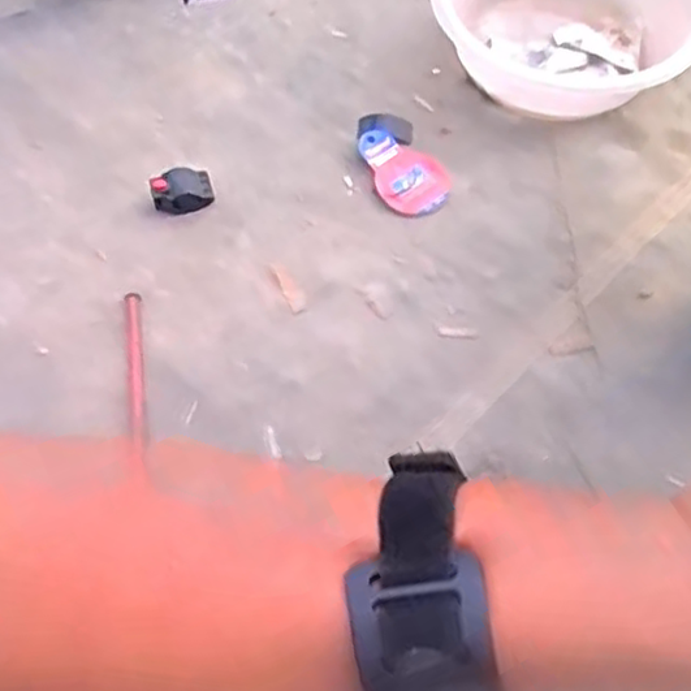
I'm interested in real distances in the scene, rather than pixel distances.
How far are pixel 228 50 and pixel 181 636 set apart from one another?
974 mm

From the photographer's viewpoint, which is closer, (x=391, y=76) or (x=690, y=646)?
(x=690, y=646)

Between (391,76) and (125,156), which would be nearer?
(125,156)

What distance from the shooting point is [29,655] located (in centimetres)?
21.7

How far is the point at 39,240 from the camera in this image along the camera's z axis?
95.4 centimetres

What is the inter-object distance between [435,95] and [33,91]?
0.515m

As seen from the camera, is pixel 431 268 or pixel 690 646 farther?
pixel 431 268

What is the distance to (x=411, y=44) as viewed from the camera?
1116 mm

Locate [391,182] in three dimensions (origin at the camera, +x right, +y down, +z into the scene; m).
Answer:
(0.054, -0.196, 1.006)

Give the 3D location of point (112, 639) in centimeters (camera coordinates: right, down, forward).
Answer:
(-6.3, 7.9, 21.8)

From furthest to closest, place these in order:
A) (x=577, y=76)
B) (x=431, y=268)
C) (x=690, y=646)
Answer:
1. (x=577, y=76)
2. (x=431, y=268)
3. (x=690, y=646)

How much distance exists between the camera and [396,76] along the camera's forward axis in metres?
1.103

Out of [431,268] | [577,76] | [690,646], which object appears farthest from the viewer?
[577,76]

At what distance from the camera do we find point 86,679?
222 mm

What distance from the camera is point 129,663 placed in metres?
0.220

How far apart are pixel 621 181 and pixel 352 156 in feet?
1.078

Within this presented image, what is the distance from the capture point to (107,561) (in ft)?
0.723

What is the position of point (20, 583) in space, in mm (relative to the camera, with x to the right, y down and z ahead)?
(-87, 64, 215)

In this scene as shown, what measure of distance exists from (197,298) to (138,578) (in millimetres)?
727

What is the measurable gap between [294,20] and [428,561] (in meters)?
1.013

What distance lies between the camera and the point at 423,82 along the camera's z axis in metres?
1.098

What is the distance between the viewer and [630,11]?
114.8 centimetres

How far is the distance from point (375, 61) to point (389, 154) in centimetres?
16.6
